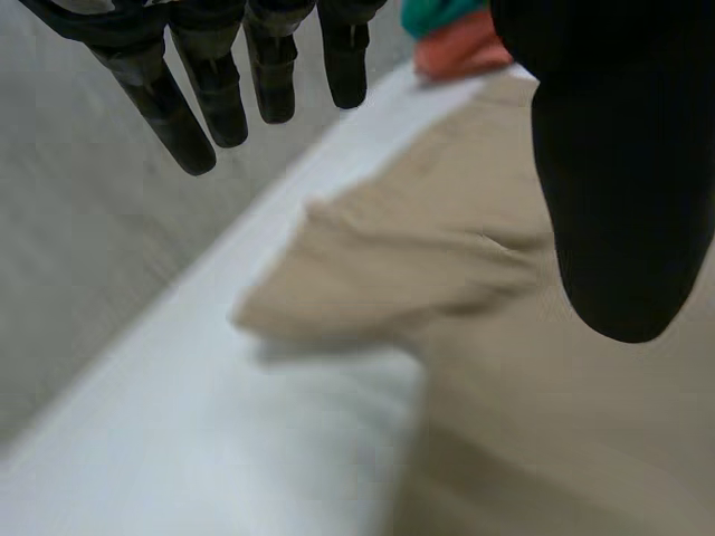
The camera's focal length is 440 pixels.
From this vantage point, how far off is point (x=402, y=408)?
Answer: 28.2 cm
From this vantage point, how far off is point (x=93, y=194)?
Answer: 60.2 cm
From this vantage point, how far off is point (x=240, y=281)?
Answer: 56.9 cm
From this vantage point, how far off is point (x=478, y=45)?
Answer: 57.6 cm
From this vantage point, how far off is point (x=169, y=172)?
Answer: 66.8 cm
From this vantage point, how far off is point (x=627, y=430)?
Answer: 19.9 cm
